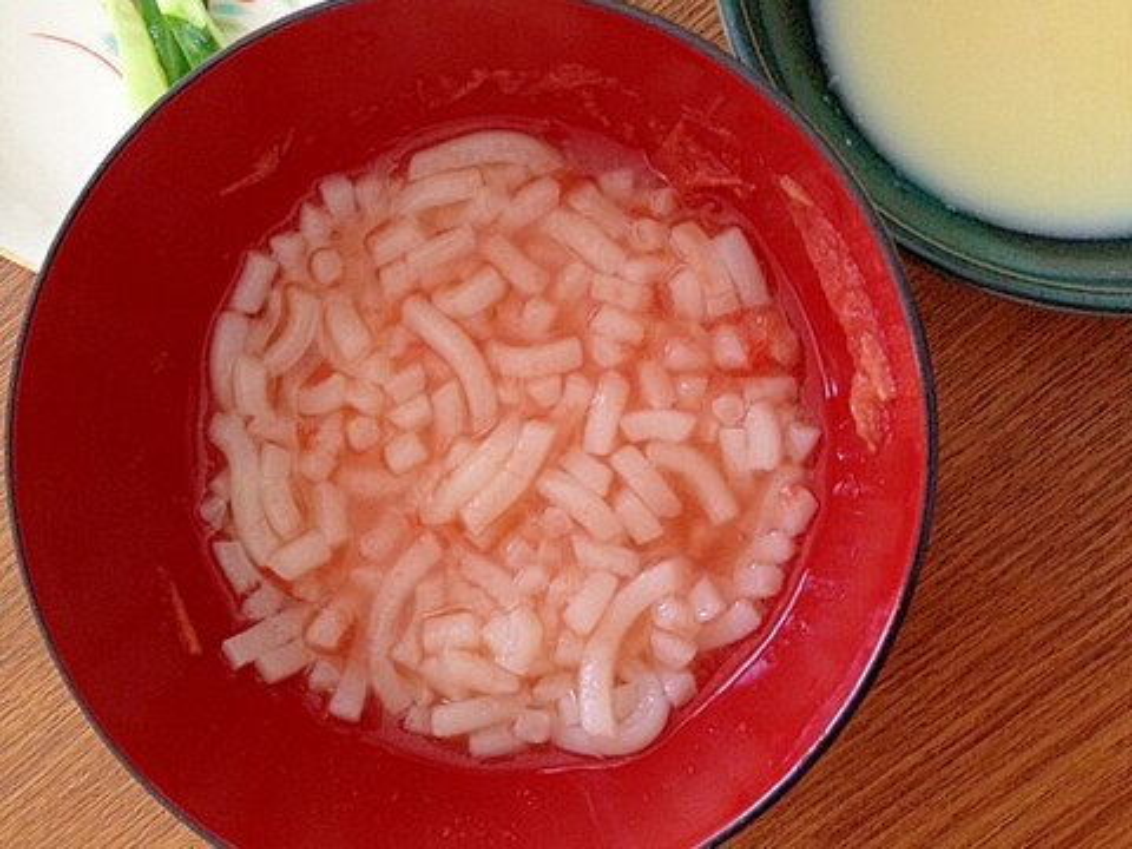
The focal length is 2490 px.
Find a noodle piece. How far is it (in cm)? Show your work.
Location: (392, 616)
Edge pixels: (385, 708), (420, 536)
Size in pixels = sqrt((420 - 385)^2 + (708 - 536)^2) = 176 px
Real size: about 2.1 cm
Depth = focal length * real size / size in pixels = 2490 * 2.1 / 176 = 29.7 cm
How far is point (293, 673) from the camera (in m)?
0.299
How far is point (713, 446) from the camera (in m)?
0.297
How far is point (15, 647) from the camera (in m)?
0.307
